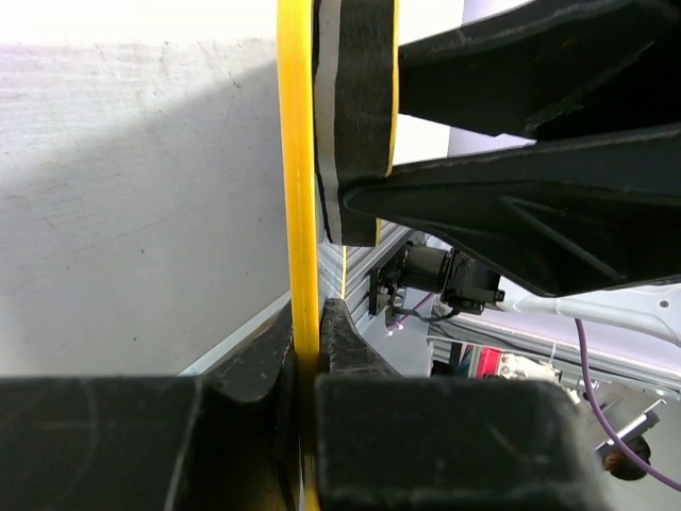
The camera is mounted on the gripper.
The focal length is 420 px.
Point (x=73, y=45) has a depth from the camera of 6.2 inches.
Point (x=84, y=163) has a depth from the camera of 6.7 inches.
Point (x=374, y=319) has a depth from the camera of 21.5 inches.
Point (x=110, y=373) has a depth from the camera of 7.9 inches.
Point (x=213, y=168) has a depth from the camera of 9.3 inches.
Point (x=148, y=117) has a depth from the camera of 7.6 inches.
